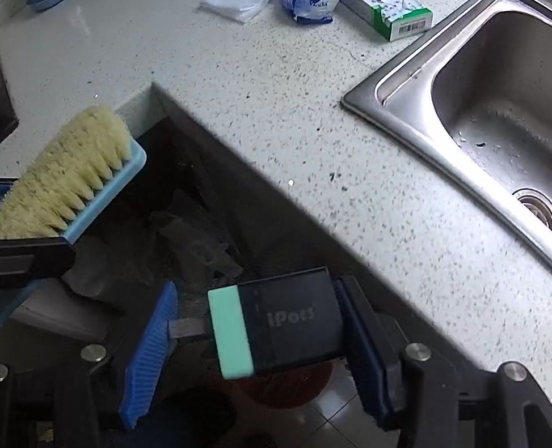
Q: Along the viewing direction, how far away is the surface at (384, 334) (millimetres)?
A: 84 mm
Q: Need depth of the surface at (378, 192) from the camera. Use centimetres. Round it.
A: 22 cm
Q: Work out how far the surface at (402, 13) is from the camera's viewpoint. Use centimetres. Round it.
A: 27 cm
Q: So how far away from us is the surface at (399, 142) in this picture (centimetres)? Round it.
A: 23 cm
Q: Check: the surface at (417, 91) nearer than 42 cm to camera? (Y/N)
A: Y
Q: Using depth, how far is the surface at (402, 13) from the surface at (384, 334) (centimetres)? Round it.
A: 30 cm
